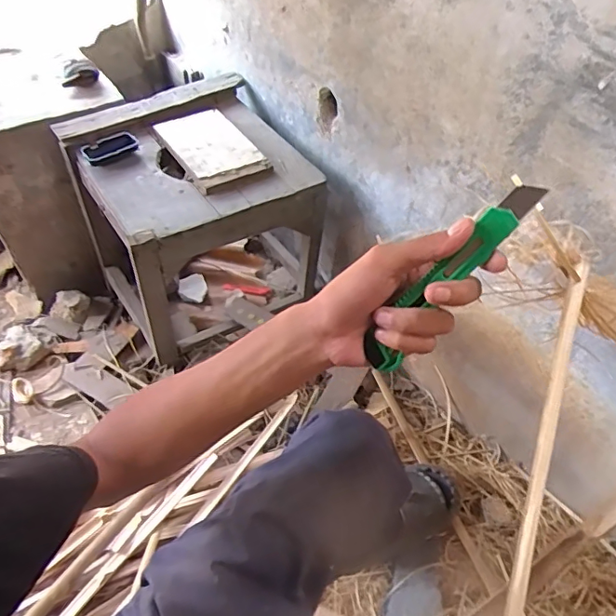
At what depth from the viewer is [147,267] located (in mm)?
1023

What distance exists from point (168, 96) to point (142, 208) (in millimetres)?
348

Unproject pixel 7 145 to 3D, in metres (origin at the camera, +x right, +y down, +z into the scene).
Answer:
(-0.640, -0.346, 1.109)

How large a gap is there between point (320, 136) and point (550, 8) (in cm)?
56.9

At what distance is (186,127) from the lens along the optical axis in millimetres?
1137

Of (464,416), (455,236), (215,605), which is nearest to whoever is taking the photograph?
(455,236)

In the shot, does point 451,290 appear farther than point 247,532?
No

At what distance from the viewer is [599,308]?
0.361 m

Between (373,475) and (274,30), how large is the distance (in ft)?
3.119

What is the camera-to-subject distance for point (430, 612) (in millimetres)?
884

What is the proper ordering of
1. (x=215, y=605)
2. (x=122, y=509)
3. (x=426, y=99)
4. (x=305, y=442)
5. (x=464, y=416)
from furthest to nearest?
(x=464, y=416)
(x=122, y=509)
(x=426, y=99)
(x=305, y=442)
(x=215, y=605)

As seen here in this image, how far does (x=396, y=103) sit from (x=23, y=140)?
78.8 cm

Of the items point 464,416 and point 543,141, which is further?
point 464,416

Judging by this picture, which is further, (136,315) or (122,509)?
(136,315)

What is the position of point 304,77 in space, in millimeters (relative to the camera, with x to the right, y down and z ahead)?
(-7, -479, 1081)

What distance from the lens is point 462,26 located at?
0.735 metres

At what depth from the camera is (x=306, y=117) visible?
3.747ft

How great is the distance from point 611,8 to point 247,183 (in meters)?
0.663

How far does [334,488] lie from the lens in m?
0.528

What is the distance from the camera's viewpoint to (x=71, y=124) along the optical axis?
1.113 metres

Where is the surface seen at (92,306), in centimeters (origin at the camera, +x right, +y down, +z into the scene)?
(-56.2, -0.4, 135.7)

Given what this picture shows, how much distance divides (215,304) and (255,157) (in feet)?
1.544

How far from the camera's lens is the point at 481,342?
955mm
